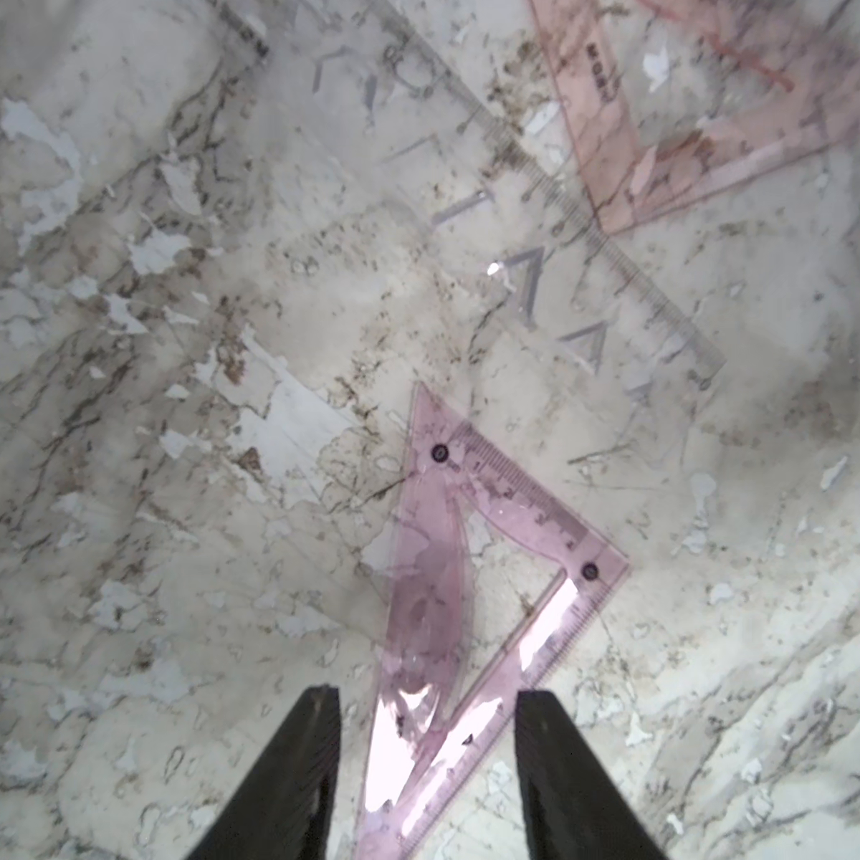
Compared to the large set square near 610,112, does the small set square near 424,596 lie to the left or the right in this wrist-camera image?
Left
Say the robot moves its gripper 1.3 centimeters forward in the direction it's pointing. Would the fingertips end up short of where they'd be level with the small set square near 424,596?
Yes
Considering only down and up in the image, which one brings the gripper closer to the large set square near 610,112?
Up
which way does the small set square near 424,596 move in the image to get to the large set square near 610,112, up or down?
Up
